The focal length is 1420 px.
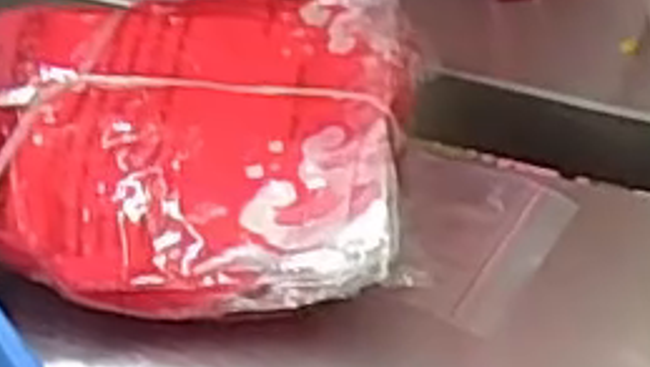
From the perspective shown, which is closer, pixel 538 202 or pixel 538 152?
pixel 538 202

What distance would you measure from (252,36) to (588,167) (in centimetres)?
14.8

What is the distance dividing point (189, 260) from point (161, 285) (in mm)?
12

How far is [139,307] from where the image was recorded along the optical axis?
1.584 feet

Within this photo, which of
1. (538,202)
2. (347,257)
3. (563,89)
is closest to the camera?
(347,257)

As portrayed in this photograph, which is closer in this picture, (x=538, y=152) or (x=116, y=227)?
(x=116, y=227)

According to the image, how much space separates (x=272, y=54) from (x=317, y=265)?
0.347ft

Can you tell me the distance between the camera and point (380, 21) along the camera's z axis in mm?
534

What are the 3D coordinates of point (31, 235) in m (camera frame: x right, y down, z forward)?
(-0.104, 0.018, 0.507)

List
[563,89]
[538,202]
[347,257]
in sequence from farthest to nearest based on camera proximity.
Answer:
[563,89] → [538,202] → [347,257]

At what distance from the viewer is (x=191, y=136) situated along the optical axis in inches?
20.02

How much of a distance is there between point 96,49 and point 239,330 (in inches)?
5.20

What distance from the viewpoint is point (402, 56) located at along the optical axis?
0.519 meters

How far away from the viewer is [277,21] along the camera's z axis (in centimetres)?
55.2

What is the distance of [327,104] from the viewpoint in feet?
1.648

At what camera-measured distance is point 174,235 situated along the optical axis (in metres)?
0.485

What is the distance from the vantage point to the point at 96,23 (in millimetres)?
565

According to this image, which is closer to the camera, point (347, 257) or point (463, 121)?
point (347, 257)

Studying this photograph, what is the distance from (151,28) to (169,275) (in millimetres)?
119

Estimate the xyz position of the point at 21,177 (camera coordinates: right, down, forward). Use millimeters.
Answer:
(-109, -2, 518)

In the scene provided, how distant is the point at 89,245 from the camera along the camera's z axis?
498 millimetres

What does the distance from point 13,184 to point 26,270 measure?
0.131 feet

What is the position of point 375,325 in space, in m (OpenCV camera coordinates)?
(0.017, 0.049, 0.488)
